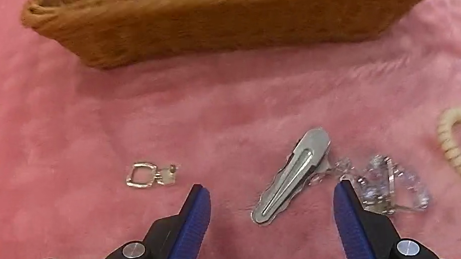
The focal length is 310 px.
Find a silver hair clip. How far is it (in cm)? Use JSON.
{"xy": [291, 176], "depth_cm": 14.0}
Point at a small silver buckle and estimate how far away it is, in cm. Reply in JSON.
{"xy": [147, 175], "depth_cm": 14.0}
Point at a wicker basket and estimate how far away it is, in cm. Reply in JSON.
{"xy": [224, 23], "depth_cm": 17.9}
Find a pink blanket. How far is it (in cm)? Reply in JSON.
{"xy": [24, 133], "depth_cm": 14.6}
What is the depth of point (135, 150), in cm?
14.8
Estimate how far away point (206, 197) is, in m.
0.12
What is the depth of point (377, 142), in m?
0.16
